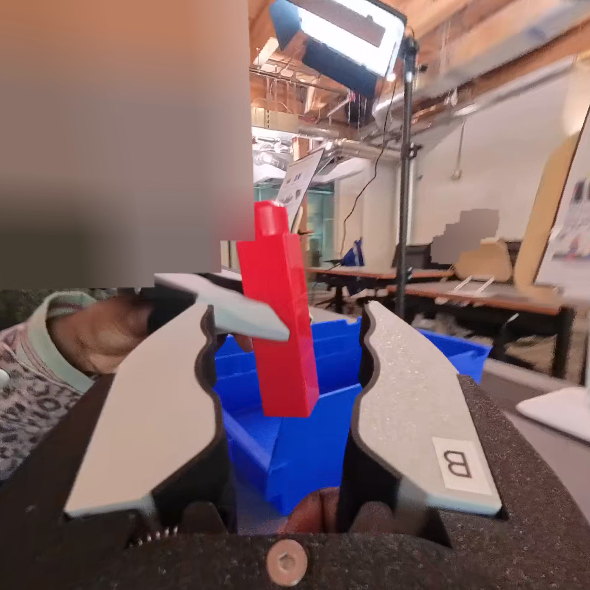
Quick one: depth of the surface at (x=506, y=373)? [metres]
Depth: 0.58 metres.
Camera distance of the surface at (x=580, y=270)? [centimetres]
About 43 centimetres from the camera.
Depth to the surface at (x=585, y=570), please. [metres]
The depth is 0.05 metres.
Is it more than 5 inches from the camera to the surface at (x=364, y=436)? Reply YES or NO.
NO
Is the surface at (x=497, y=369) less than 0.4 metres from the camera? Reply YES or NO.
NO
